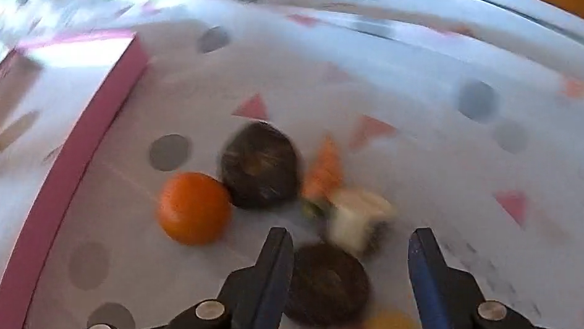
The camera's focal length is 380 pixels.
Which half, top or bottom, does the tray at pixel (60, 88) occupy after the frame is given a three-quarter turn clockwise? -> bottom
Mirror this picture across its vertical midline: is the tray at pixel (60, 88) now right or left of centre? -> right
